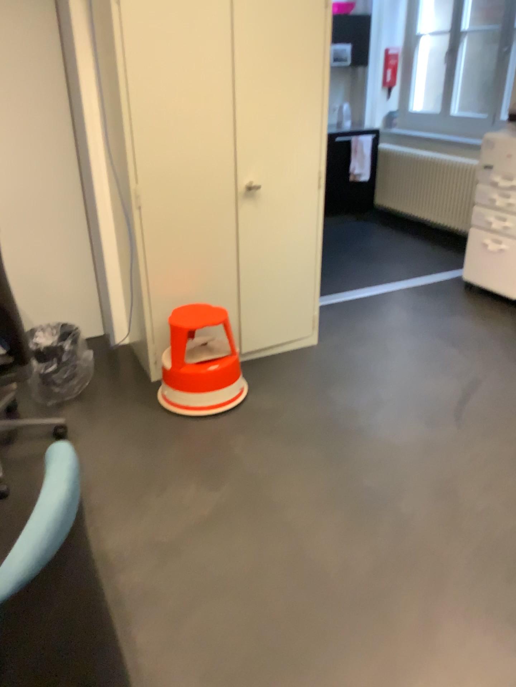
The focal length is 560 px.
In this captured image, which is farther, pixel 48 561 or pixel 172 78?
pixel 172 78

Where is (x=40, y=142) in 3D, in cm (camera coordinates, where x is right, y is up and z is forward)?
(-112, 100, 290)

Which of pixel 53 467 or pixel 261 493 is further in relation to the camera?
pixel 261 493

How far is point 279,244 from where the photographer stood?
295 cm

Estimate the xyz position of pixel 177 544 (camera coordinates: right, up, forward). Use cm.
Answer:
(-27, -71, 191)

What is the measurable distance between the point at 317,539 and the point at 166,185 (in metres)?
1.65

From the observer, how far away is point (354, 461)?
231cm

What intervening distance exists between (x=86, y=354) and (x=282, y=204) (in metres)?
1.34

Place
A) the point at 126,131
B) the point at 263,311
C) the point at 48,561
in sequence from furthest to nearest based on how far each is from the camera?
the point at 263,311
the point at 126,131
the point at 48,561

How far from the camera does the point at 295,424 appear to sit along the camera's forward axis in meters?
2.57

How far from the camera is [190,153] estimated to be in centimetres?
256

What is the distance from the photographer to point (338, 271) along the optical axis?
4.38 m

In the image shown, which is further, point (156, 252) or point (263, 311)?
point (263, 311)

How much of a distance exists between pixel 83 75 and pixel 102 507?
6.66 ft

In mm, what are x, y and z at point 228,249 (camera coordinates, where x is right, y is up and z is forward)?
(-144, 437, 2848)

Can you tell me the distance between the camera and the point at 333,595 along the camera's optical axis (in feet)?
5.64

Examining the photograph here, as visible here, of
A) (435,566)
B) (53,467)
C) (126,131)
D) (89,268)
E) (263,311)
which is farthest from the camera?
(89,268)

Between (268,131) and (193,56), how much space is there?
48 centimetres

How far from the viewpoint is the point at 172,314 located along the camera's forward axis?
259cm

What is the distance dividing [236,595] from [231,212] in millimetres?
1748

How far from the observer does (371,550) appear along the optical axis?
6.17 feet

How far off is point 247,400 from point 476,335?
1.52 meters

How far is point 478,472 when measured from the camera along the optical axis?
7.27 ft
